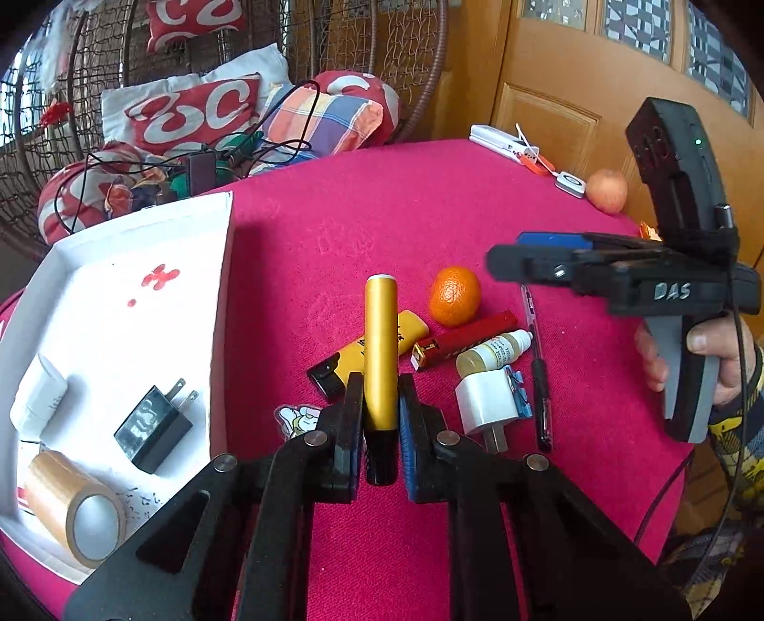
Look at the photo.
The yellow lighter measures 1.2cm across.
Given the yellow lighter and the wooden door, the farther one from the lens is the wooden door.
